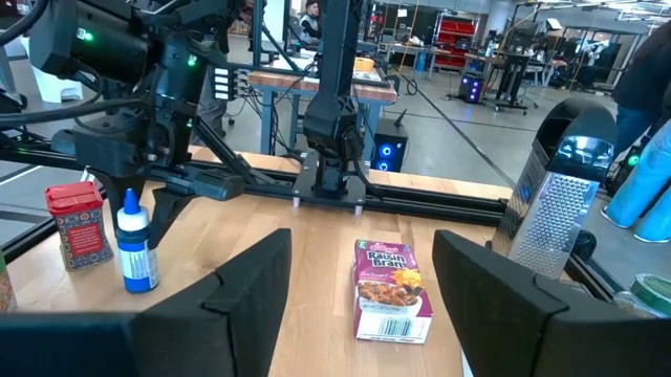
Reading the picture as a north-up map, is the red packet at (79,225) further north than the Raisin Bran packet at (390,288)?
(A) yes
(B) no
A
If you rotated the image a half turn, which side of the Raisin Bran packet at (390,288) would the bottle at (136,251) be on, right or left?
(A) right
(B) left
A
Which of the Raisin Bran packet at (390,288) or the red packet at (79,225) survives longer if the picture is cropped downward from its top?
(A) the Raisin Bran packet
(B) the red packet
A
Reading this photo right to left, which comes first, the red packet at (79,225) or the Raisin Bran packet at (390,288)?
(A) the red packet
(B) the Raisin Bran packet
B
